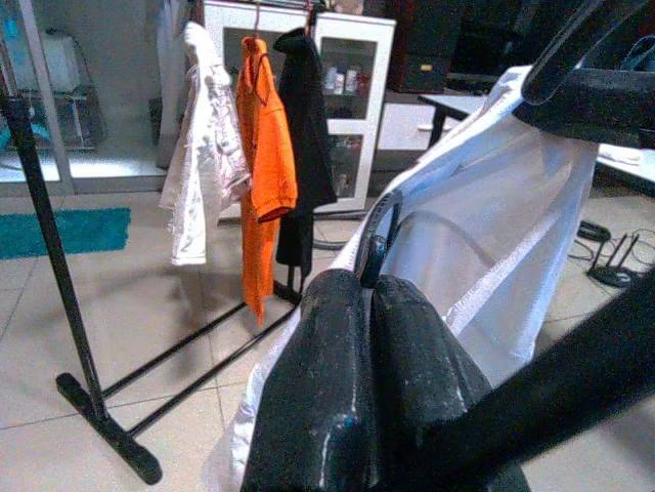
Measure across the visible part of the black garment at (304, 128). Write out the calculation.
True span ≈ 62.2 cm
Edge pixels: (303, 30), (307, 275)
Span in the image = √((307 − 303)² + (275 − 30)²) = 245 px
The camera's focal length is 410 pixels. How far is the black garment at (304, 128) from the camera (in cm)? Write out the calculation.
Distance = focal length × true span ÷ span in the image = 410 × 62.2 ÷ 245 = 104.1 cm
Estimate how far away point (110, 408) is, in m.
0.970
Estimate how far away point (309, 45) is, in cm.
95.8
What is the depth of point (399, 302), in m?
0.081
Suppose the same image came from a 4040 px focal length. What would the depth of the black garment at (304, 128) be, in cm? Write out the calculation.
Distance = focal length × true span ÷ span in the image = 4040 × 62.2 ÷ 245 = 1025.7 cm
